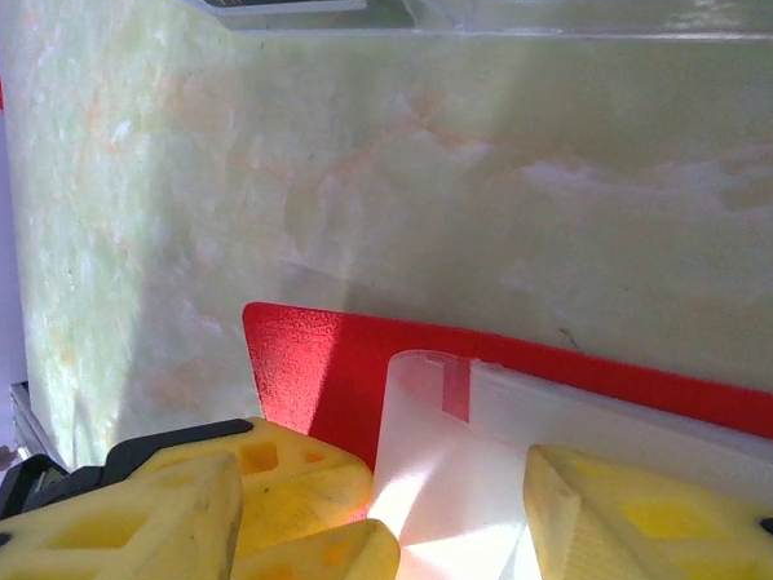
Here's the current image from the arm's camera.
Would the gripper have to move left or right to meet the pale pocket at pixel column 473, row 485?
Pretty sure it's right.
